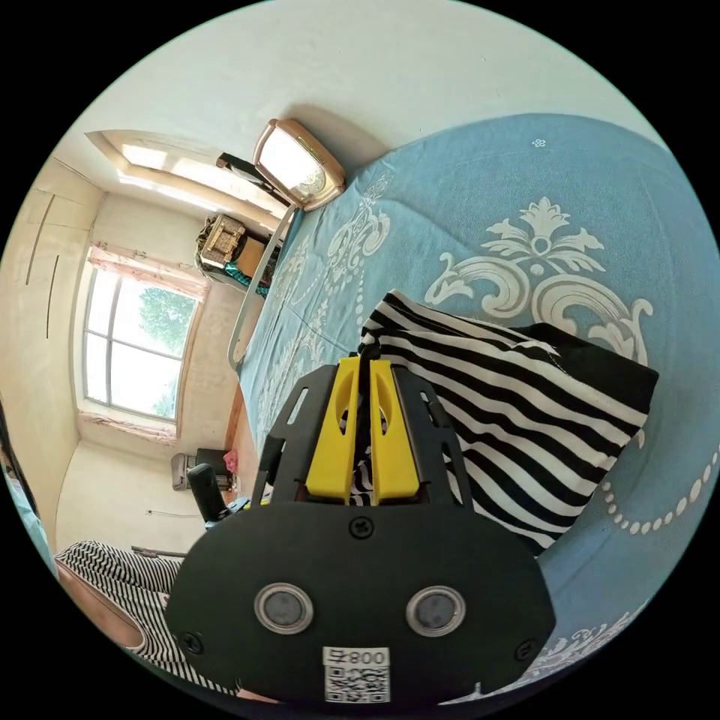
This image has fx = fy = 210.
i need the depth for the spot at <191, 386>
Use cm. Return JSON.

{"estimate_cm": 325.9}

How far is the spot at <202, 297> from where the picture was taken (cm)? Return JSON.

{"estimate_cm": 281.6}

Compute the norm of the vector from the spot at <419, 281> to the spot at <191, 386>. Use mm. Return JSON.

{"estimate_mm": 4540}

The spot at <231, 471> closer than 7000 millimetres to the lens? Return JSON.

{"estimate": true}

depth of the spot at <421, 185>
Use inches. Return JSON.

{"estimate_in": 14.3}

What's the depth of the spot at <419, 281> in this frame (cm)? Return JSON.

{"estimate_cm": 32.6}

